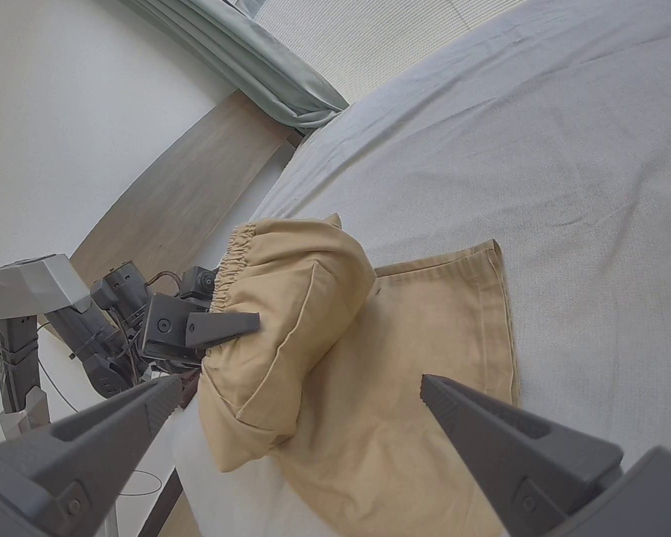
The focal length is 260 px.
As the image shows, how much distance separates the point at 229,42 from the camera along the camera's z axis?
0.909 meters

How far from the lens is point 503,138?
11.77 inches

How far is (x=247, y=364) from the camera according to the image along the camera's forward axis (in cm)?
15.9

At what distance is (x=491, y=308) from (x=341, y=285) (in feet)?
0.431

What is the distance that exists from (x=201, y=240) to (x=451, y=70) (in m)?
1.059

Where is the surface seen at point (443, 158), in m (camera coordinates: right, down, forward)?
(0.172, -0.167, 0.373)

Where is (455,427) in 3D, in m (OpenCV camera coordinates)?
(0.041, 0.053, 0.076)

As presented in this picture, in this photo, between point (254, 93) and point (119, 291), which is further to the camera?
point (254, 93)

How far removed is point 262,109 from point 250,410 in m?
1.417

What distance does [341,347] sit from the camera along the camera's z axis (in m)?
0.294

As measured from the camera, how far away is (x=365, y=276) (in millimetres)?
223

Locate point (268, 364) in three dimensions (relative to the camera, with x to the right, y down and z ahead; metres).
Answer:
(-0.043, 0.063, 0.161)

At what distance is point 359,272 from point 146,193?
1.042 metres

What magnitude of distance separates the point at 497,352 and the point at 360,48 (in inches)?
52.43

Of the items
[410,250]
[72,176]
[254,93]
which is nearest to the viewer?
[410,250]

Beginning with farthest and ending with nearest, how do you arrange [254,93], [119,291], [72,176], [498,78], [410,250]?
[254,93] > [72,176] > [498,78] > [410,250] > [119,291]

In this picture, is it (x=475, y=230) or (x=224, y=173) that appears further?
(x=224, y=173)

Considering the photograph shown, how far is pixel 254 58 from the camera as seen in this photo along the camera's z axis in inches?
38.66

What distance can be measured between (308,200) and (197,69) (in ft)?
3.818

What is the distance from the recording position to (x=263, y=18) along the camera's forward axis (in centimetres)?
91.3

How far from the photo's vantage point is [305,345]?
0.187 meters

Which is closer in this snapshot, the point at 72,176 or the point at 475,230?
the point at 475,230

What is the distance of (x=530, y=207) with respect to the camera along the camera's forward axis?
225 millimetres
